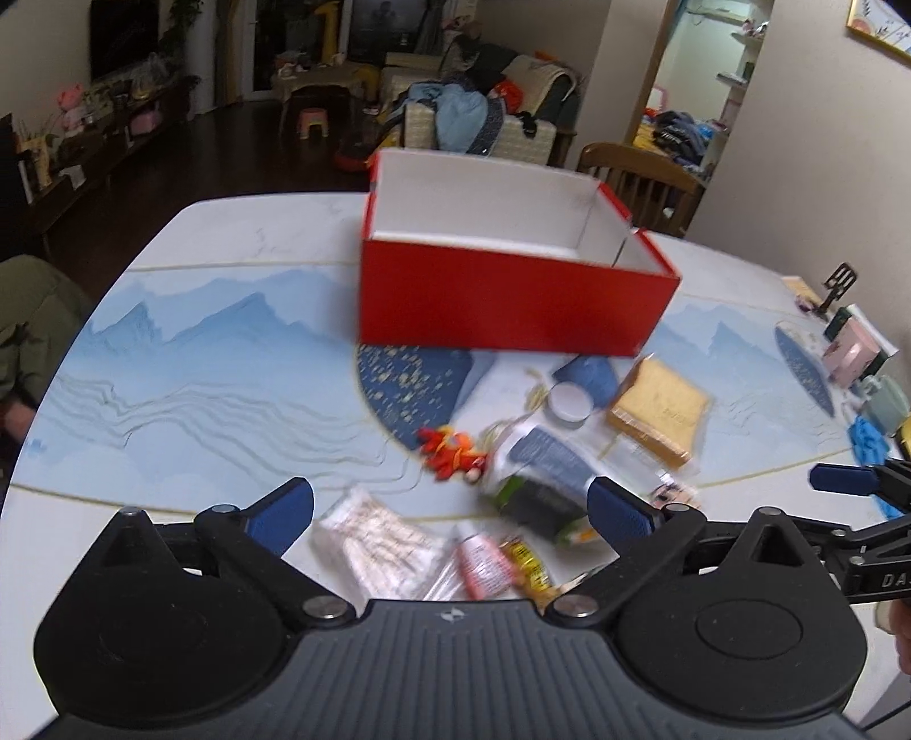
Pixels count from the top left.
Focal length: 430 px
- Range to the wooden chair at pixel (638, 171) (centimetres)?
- 105.8 centimetres
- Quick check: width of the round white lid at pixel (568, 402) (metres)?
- 0.038 metres
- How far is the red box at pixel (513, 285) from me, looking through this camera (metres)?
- 0.326 metres
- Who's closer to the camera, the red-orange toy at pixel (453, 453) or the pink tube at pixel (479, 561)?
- the pink tube
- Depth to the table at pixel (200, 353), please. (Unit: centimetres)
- 33.0 centimetres
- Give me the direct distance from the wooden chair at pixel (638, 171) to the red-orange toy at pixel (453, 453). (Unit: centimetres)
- 115.2 centimetres
